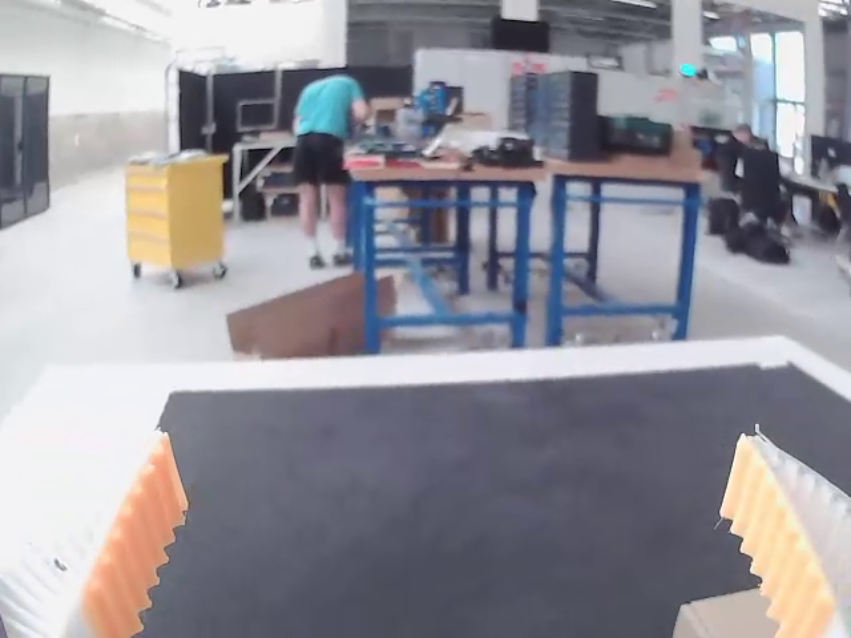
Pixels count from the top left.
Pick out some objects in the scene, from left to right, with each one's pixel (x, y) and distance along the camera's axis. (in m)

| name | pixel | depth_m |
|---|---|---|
| black cabinet | [24, 100] | 6.307 |
| yellow drawer cabinet | [176, 221] | 4.675 |
| computer monitor | [251, 114] | 7.487 |
| cardboard box | [326, 319] | 3.223 |
| blue metal workbench | [400, 178] | 3.051 |
| cardboard box | [468, 120] | 3.745 |
| blue metal workbench | [569, 181] | 3.351 |
| black backpack | [722, 213] | 7.549 |
| black backpack | [754, 239] | 6.955 |

